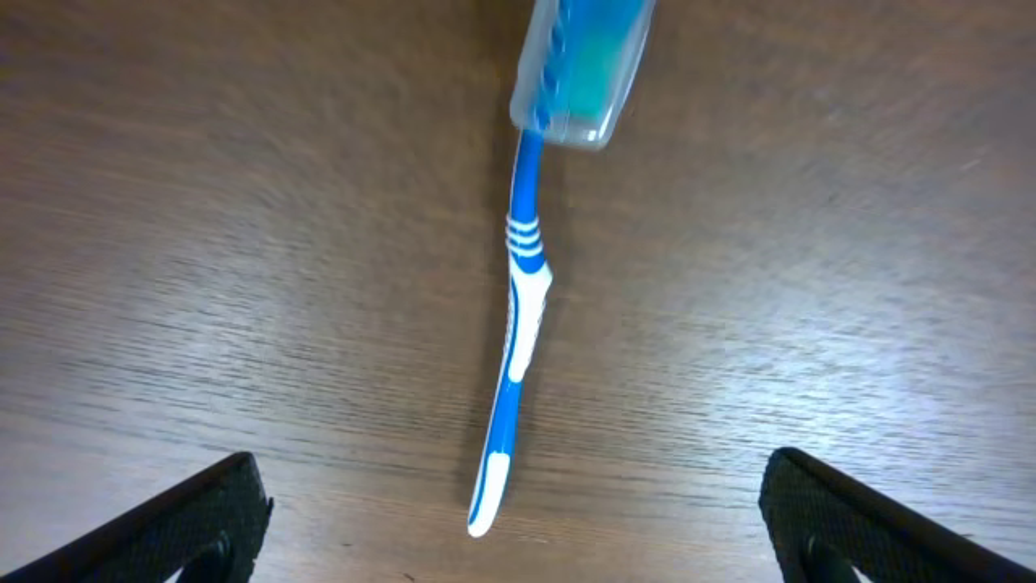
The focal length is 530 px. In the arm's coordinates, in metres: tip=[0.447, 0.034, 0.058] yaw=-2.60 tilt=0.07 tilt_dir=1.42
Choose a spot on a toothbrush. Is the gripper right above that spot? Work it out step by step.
Toothbrush: at (588, 33)
Where the gripper would land: (525, 317)
Offset right in the image ~ 0.012 m
Offset up in the image ~ 0.071 m
Image right, in the arm's axes = (cos(yaw), sin(yaw)) = (cos(-2.60), sin(-2.60)) = (-0.857, -0.516)
Image up, in the arm's axes = (-sin(yaw), cos(yaw)) = (0.516, -0.857)
Move = offset right * image right + offset up * image up = 0.012 * (-0.857, -0.516) + 0.071 * (0.516, -0.857) = (0.026, -0.067) m
Goal = tip + move = (0.447, 0.034) + (0.026, -0.067) = (0.473, -0.033) m
Distance to move = sqrt(0.026**2 + (-0.067)**2) = 0.072 m
Lined up (within 0.02 m)? 0.072 >= 0.02, so no
